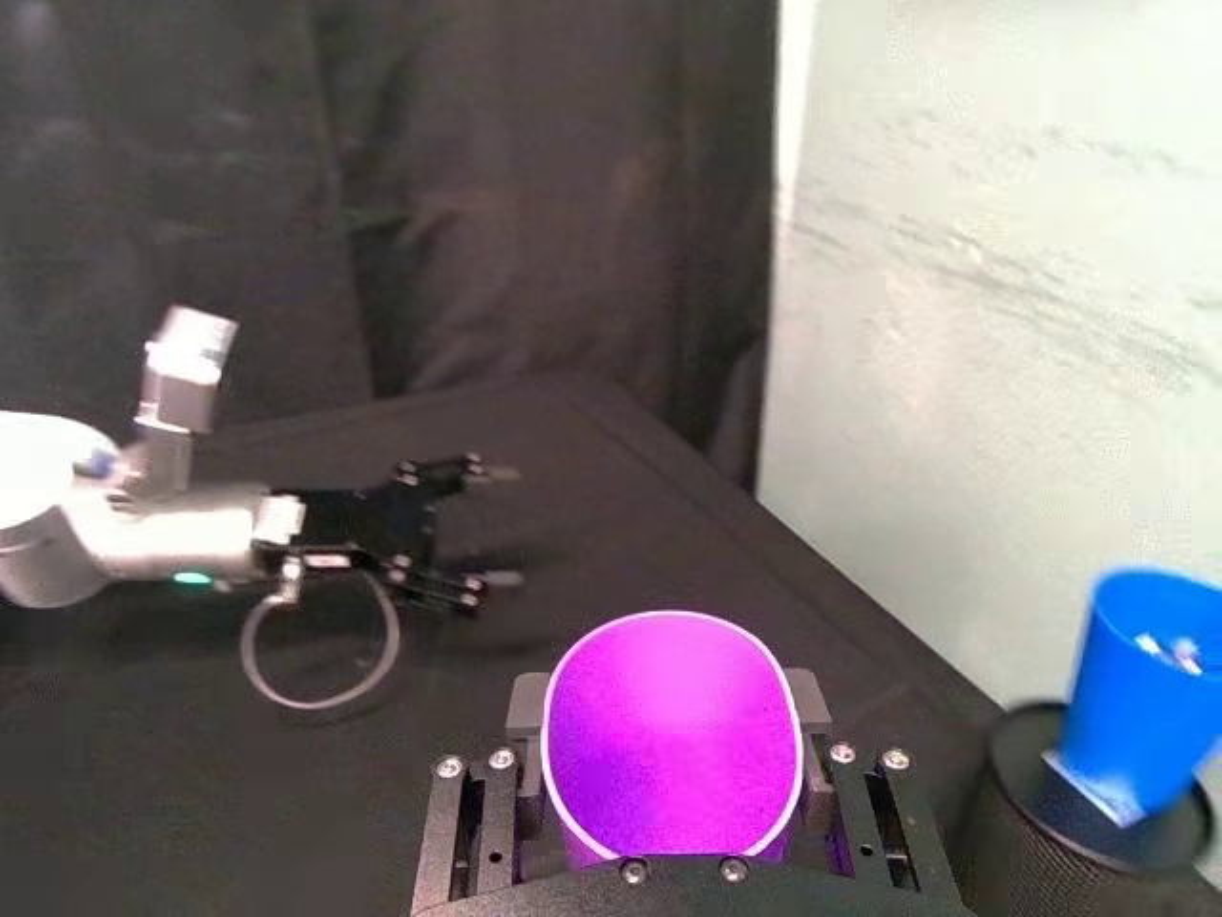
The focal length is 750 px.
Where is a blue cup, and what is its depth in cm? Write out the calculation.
Location: (1142, 721)
Edge pixels: (1116, 822), (1179, 578)
Size in pixels = √((1179 - 1116)² + (822 - 578)²) = 252 px
Actual size ≈ 10.2 cm
Depth = focal length × actual size / size in pixels = 750 × 10.2 / 252 = 30.4 cm
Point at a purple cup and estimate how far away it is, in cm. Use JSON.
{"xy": [673, 736], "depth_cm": 16.7}
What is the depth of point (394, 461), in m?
0.74
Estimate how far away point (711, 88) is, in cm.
84.7
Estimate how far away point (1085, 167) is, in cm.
61.5
